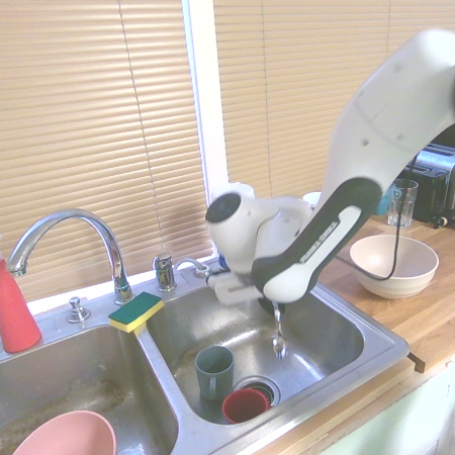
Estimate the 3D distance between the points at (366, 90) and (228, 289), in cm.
47.9
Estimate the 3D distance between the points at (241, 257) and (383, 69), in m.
0.38
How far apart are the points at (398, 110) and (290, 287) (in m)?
0.29
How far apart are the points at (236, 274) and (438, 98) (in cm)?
45.1
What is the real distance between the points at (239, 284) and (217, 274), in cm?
4.7
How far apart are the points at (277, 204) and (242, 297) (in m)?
0.25
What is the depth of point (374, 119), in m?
0.46
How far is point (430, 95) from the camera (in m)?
0.42
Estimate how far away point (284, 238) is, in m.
0.61
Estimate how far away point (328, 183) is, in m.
0.52
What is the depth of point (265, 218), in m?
0.65
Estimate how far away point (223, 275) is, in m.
0.78
